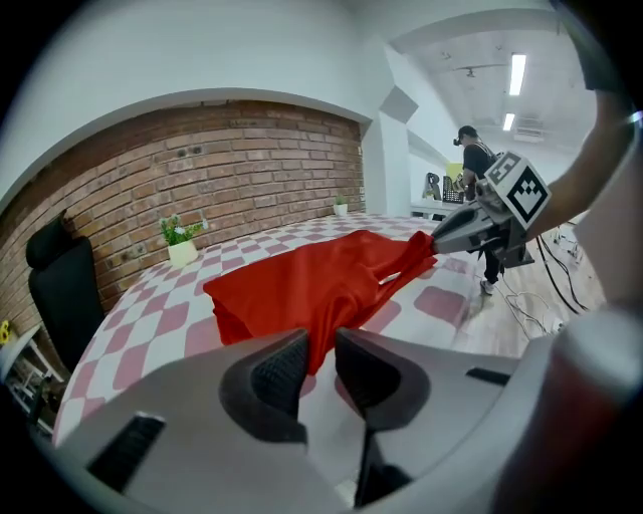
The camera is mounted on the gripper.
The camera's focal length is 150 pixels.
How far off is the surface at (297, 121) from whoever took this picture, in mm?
About 694 millimeters
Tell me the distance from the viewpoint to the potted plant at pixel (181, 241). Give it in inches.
About 16.2 inches
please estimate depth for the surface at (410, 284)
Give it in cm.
About 21.3 centimeters
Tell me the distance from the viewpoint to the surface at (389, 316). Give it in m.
About 0.165 meters
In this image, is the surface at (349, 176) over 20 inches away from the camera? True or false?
True
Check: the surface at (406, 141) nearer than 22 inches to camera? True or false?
False
